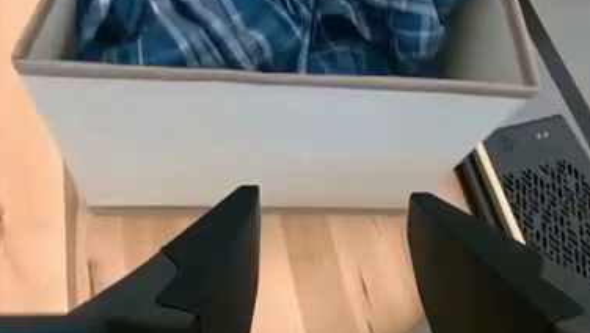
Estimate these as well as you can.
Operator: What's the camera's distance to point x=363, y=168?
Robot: Roughly 386 millimeters.
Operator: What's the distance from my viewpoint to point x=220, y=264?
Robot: Roughly 72 millimeters.
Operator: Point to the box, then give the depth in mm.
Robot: x=270, y=137, 335 millimeters
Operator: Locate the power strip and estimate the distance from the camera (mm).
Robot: Not in the image.
